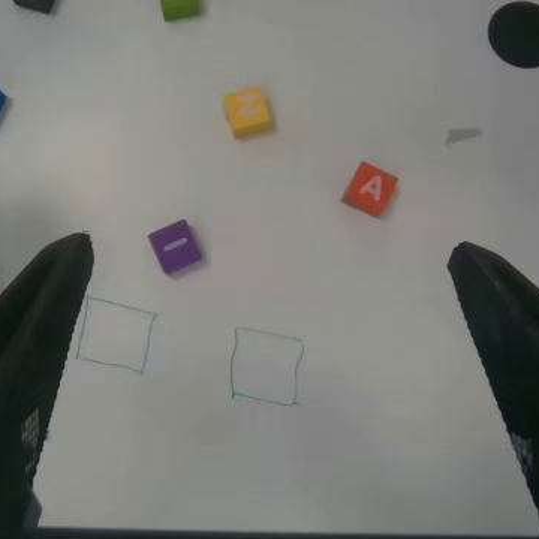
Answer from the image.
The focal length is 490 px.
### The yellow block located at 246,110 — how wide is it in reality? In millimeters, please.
approximately 33 mm

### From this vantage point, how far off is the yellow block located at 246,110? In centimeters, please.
approximately 36.2 cm

